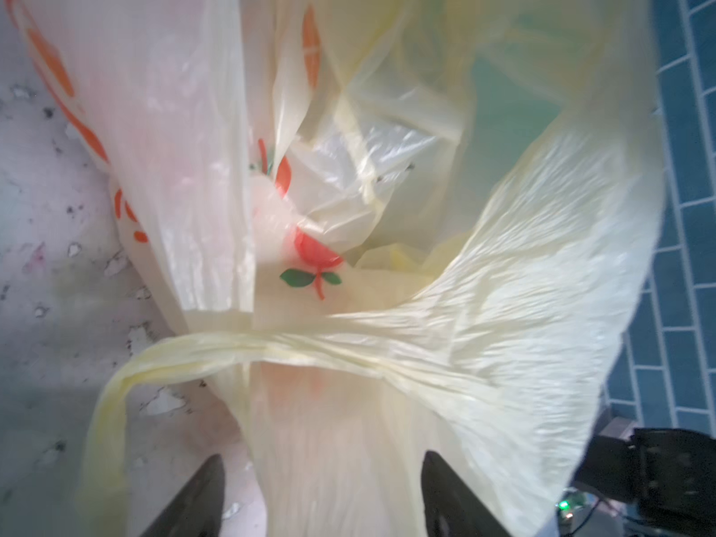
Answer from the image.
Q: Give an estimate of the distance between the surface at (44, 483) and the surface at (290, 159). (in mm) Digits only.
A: 137
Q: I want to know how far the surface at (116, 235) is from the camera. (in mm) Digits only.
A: 110
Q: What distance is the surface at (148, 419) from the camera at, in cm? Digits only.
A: 10.4
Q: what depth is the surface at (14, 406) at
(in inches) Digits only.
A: 3.2
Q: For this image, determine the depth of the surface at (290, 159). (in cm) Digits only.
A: 12.4
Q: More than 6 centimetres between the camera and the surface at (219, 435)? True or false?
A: True
